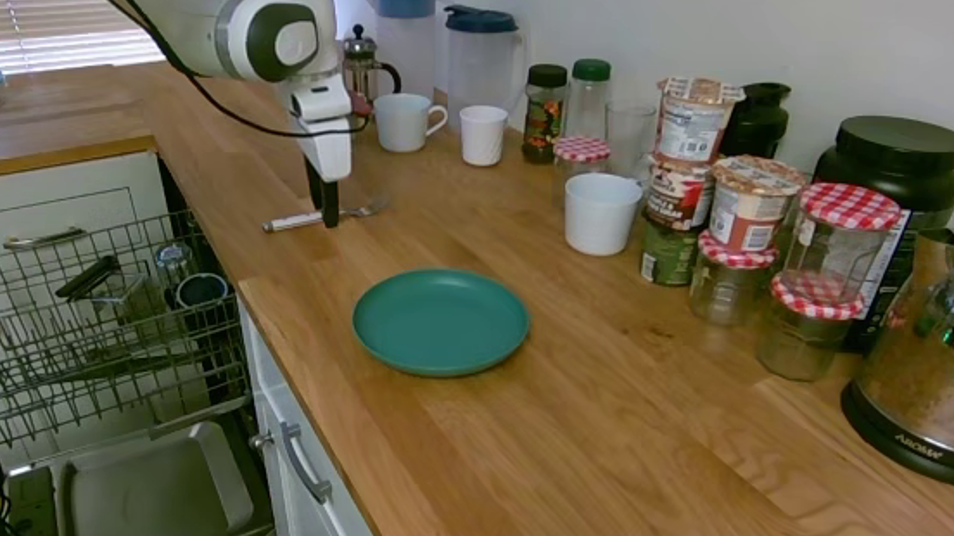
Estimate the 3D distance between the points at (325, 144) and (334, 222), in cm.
14.7
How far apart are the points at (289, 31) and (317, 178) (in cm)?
27.3
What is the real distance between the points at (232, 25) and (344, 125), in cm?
17.3
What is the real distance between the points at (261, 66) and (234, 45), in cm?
3.6
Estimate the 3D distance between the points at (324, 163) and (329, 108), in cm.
6.8
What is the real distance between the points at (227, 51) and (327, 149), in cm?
16.1
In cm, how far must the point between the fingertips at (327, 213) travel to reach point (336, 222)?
4.4
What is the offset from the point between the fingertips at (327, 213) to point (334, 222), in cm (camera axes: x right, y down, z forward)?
1.5, 1.7, -3.8
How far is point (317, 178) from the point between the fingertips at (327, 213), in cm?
5.4
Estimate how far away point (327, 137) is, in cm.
82.4
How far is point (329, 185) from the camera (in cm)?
90.2
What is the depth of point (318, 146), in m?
0.824
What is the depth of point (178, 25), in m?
0.760
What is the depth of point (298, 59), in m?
0.766
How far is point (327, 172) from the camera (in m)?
0.841
